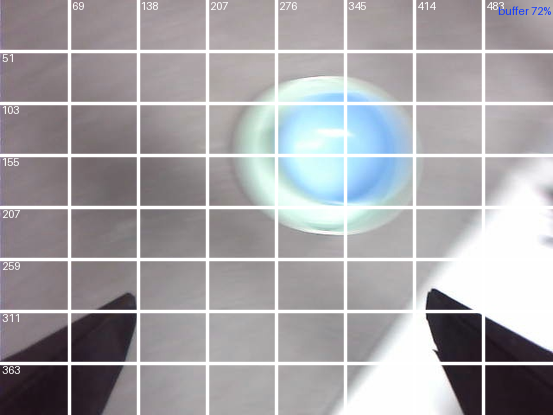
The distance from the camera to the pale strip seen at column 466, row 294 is 46.4 cm.
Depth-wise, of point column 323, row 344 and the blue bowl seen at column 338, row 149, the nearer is point column 323, row 344.
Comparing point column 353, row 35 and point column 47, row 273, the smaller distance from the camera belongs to point column 47, row 273.
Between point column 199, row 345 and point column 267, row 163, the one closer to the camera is point column 199, row 345.
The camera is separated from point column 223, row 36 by 52.1 cm.
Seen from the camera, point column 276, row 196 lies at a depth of 45.3 cm.
